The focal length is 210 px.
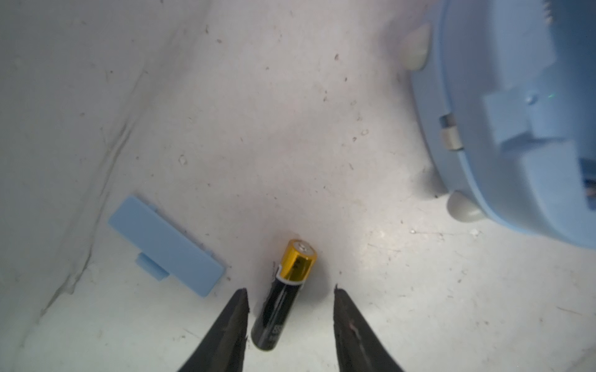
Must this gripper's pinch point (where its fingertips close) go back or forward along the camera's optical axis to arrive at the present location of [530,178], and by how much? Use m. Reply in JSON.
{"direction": "back", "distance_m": 0.040}

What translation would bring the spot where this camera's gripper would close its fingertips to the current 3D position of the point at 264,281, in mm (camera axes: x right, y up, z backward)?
(-15, 4, -11)

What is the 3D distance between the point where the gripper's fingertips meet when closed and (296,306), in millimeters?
15

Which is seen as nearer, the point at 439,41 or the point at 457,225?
the point at 439,41

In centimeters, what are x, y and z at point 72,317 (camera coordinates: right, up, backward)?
(-12.2, -7.0, -11.6)

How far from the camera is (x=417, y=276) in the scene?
0.328 ft

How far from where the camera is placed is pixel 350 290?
0.341 ft

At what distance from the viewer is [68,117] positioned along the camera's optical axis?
3.83 inches

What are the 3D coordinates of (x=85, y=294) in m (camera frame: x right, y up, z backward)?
(-0.112, -0.057, -0.113)

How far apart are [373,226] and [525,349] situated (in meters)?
0.097

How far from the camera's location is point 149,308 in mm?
112

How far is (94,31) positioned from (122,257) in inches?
3.91

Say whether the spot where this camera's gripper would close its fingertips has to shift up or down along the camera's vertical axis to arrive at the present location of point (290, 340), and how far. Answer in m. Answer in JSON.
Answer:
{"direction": "down", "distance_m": 0.028}

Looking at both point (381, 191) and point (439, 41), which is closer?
point (439, 41)

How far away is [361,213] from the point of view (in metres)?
0.097

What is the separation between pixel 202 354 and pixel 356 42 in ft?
0.375

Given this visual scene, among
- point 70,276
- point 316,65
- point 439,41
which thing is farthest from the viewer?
point 70,276

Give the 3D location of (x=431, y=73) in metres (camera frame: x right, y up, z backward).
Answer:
(0.047, 0.035, -0.071)

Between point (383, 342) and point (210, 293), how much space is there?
9.2cm

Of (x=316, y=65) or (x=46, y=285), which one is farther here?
(x=46, y=285)

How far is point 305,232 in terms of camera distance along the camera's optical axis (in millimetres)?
100

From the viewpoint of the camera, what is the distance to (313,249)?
0.323 ft

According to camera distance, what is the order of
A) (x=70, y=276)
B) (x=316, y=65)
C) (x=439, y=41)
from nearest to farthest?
(x=439, y=41), (x=316, y=65), (x=70, y=276)

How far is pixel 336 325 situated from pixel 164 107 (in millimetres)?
118

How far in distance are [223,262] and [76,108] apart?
9.6cm

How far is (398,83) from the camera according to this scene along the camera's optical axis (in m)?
0.086

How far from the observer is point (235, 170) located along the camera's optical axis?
0.097m
